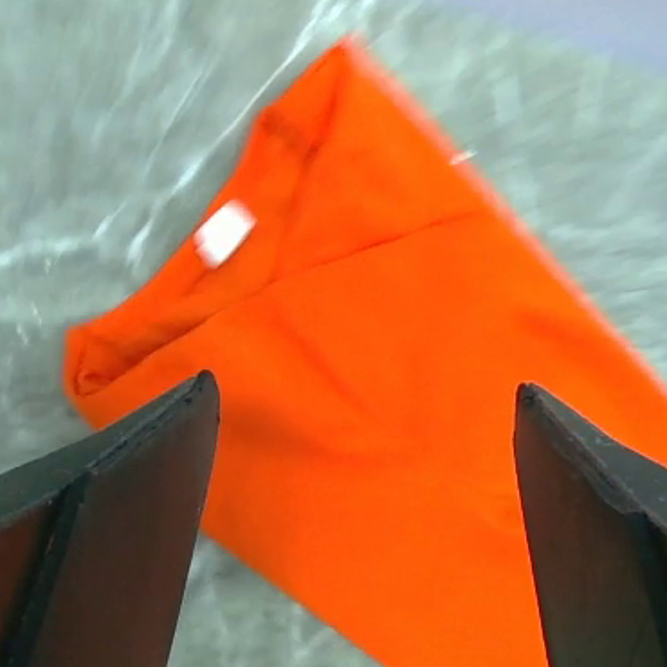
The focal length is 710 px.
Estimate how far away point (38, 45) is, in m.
0.293
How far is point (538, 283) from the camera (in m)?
0.412
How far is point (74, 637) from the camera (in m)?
0.085
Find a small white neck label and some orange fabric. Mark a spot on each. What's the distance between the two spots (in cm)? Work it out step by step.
Small white neck label: pixel (224, 231), depth ≈ 32.0 cm
Orange fabric: pixel (377, 321), depth ≈ 35.0 cm
Gap in the image plane ≈ 8.0 cm
Depth gap = 35.0 - 32.0 = 3.0 cm
Total distance = √(gap in the image plane² + depth gap²) = √(8.0² + 3.0²) = 8.5 cm
